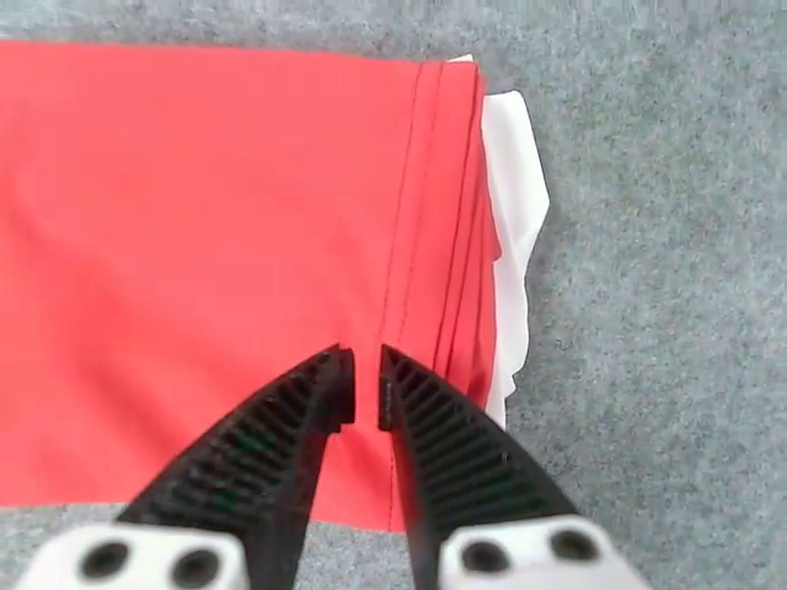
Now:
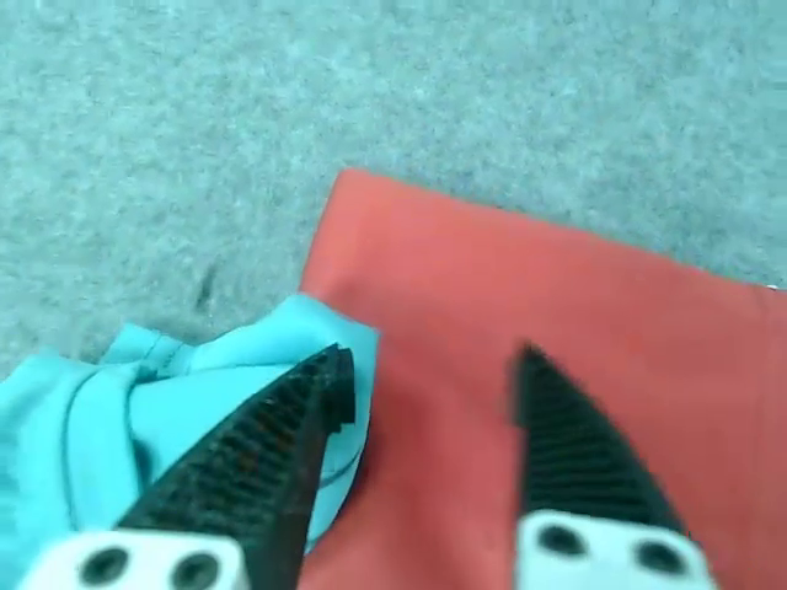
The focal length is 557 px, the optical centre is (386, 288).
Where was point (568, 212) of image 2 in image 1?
[262, 22]
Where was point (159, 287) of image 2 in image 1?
out of view
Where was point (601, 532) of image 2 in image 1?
on the gripper
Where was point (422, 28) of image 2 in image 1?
out of view
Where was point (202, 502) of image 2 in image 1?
on the gripper
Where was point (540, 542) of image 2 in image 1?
on the gripper
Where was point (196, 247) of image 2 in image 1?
out of view
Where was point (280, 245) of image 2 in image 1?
out of view
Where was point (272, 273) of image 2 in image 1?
out of view
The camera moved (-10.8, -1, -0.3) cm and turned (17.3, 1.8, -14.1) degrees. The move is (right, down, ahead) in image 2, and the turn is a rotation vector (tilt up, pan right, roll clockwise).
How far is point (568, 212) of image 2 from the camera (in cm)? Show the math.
In image 1: (262, 22)
Lens distortion: small
With the camera's turn undone = (262, 22) rotated by (-17.3, -1.8, 14.1) degrees = (299, 184)
Parallax in x = 299 − 568 = -269 px
Pixels from centre = 299 − 386 = -87 px
Depth = (focal length × move right − pixels from centre × move ahead) / parallax = (557 × (-10.8) − (-87) × (-0.3)) / (-269) = (-6015.6 − 26.1) / (-269) = -6041.7 / (-269) = 22.5 cm
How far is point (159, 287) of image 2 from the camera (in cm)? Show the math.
In image 1: out of view, so can't triangulate
Estimated depth ≈ 20.5 cm
